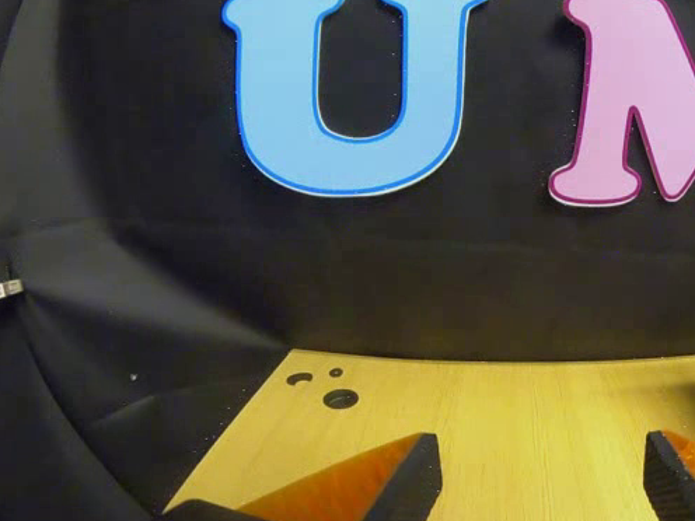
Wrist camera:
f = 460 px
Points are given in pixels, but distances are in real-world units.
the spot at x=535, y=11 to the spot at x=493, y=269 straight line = 37 cm
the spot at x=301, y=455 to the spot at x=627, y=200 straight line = 56 cm
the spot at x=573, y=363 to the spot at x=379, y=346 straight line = 32 cm
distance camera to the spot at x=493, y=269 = 56 cm
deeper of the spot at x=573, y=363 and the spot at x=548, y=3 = the spot at x=573, y=363
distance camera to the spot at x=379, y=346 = 72 cm
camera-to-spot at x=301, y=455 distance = 55 cm
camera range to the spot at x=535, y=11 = 40 cm
